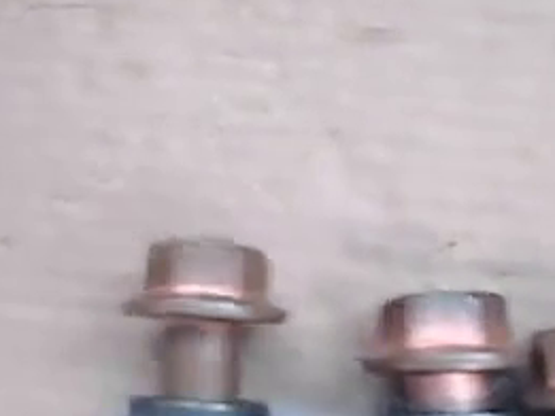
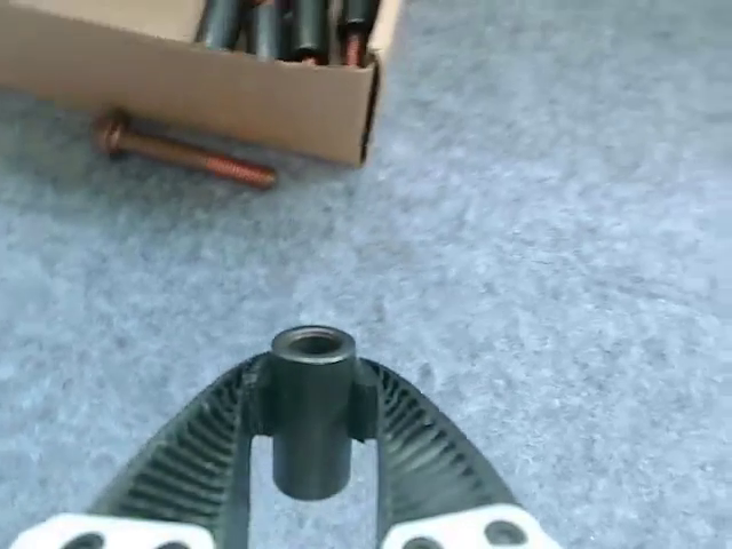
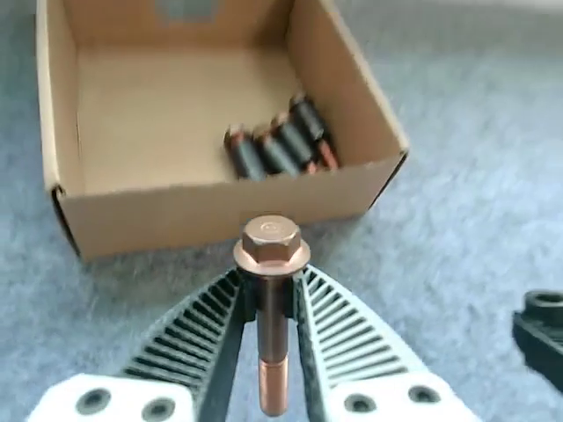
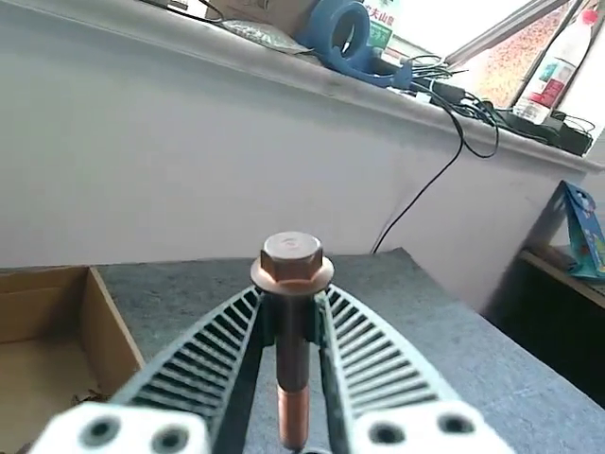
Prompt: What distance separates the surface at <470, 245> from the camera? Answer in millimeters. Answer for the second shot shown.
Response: 209 mm

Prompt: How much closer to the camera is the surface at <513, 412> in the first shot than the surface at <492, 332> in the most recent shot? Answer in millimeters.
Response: 476 mm

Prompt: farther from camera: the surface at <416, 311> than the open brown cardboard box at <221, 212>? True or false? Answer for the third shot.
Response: true

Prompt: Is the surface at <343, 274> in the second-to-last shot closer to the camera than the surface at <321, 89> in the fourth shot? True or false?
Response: true

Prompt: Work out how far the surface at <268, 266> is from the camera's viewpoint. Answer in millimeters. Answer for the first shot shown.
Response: 131 mm

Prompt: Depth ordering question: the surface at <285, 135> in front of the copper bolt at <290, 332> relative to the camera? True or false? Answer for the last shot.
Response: false

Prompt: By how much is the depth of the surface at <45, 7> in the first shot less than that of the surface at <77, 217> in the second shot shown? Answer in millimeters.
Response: 58 mm

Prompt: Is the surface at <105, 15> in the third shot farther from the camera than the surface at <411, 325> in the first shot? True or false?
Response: true

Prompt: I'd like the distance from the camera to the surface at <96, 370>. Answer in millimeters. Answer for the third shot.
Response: 190 mm

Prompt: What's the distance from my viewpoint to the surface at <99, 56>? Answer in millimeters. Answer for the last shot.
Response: 341 mm

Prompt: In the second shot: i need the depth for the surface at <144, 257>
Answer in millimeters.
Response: 206 mm

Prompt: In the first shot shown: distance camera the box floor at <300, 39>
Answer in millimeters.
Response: 145 mm

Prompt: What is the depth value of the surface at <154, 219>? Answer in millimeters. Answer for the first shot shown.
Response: 143 mm

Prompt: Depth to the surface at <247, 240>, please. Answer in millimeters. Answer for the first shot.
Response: 140 mm

